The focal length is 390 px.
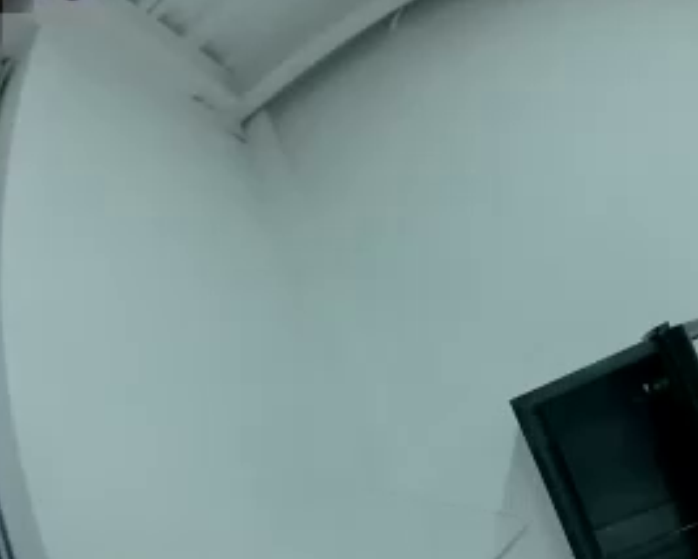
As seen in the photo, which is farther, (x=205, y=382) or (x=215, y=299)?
(x=215, y=299)

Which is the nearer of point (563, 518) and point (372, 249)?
point (563, 518)

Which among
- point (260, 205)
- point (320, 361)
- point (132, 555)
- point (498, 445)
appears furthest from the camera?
point (260, 205)

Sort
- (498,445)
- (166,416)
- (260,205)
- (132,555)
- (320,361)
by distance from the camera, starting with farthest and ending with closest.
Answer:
1. (260,205)
2. (320,361)
3. (498,445)
4. (166,416)
5. (132,555)

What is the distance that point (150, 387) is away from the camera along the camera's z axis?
0.86 meters

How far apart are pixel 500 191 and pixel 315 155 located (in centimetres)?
80.4

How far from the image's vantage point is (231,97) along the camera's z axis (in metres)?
1.77

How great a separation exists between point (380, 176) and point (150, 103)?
0.89 m

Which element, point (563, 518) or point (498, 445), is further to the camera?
point (498, 445)

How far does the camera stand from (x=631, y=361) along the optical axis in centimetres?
65.9

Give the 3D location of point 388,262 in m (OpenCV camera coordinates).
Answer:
(0.137, -0.063, 1.436)

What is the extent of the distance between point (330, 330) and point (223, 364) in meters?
0.49

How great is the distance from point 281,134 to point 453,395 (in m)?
1.38

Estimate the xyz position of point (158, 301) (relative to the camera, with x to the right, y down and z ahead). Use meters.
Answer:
(-0.493, 0.041, 1.025)

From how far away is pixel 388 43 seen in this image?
170.4 centimetres

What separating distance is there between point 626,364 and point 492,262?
2.077 feet

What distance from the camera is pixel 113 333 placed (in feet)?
2.85

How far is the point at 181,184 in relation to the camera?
4.468 feet

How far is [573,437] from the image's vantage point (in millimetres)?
908

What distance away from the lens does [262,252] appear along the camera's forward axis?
62.42 inches

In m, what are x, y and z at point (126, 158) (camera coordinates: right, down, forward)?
(-0.676, -0.389, 1.209)

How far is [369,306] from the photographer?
1.43m

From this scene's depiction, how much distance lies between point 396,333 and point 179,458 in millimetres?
799
